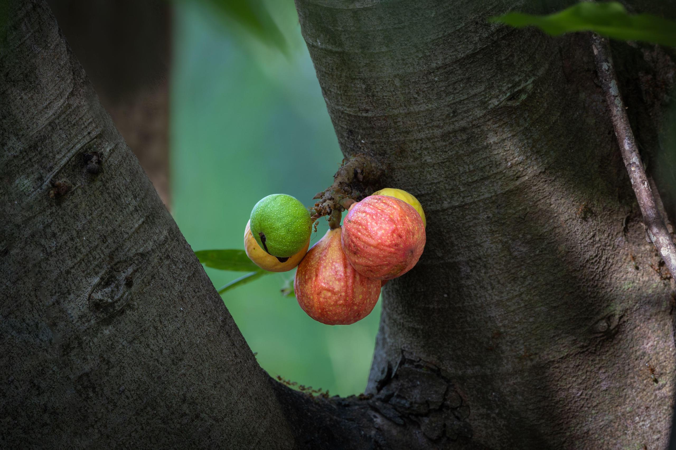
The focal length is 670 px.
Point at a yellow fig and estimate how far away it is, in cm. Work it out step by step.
Location: (268, 258)
Endpoints: (244, 245), (298, 263)
Size in pixels = √((298 − 244)² + (263 − 245)²) = 57 px
Actual size ≈ 2.3 cm
Distance = focal length × actual size / size in pixels = 670 × 2.3 / 57 = 27.0 cm
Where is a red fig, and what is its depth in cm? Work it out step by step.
Location: (334, 284)
Endpoints: (311, 248), (355, 321)
Size in pixels = √((355 − 311)² + (321 − 248)²) = 85 px
Actual size ≈ 3.4 cm
Distance = focal length × actual size / size in pixels = 670 × 3.4 / 85 = 26.8 cm
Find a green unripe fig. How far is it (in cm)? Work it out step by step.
Location: (280, 225)
Endpoints: (265, 197), (296, 252)
Size in pixels = √((296 − 265)² + (252 − 197)²) = 63 px
Actual size ≈ 2.4 cm
Distance = focal length × actual size / size in pixels = 670 × 2.4 / 63 = 25.5 cm
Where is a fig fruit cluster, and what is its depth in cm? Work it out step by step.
Location: (338, 252)
Endpoints: (248, 255), (424, 246)
Size in pixels = √((424 − 248)² + (255 − 246)²) = 176 px
Actual size ≈ 6.6 cm
Distance = focal length × actual size / size in pixels = 670 × 6.6 / 176 = 25.1 cm
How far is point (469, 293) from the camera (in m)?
0.29
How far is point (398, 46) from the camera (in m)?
0.26
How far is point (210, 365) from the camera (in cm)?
24.9
